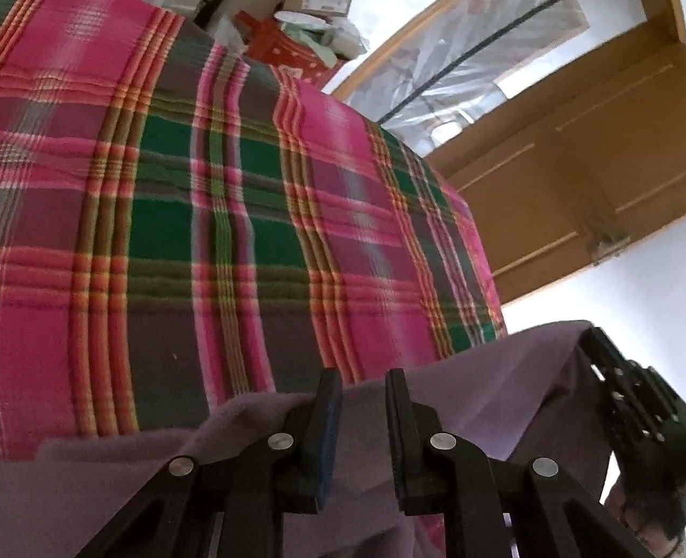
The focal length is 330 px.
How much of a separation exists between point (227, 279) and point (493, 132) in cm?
173.2

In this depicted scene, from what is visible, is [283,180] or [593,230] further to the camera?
[593,230]

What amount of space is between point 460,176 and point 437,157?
0.249 meters

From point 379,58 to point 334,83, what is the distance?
7.84 inches

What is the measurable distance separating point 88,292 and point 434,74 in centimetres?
169.3

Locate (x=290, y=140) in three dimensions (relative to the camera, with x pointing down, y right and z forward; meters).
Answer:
(-0.118, -0.046, 0.264)

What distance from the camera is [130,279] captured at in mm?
139

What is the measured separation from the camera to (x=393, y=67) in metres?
1.314

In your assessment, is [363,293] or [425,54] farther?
[425,54]

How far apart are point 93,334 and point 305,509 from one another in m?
0.121

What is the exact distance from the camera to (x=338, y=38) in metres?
0.761

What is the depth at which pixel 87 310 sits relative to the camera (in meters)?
0.119

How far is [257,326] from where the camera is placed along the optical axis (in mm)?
178

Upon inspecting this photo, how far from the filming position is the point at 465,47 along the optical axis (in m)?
1.203

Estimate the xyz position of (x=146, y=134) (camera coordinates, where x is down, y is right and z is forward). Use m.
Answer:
(-0.094, -0.129, 0.173)

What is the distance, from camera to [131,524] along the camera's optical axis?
0.149ft

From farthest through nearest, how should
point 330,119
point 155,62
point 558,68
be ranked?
1. point 558,68
2. point 330,119
3. point 155,62

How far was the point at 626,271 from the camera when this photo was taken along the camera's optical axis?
99.2 cm

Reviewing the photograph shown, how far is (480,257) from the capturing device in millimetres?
441

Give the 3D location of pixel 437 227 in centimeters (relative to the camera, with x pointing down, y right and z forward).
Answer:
(-6.2, 11.3, 38.3)

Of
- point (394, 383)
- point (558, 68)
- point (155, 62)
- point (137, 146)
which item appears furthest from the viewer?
point (558, 68)

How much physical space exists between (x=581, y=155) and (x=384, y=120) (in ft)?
3.338
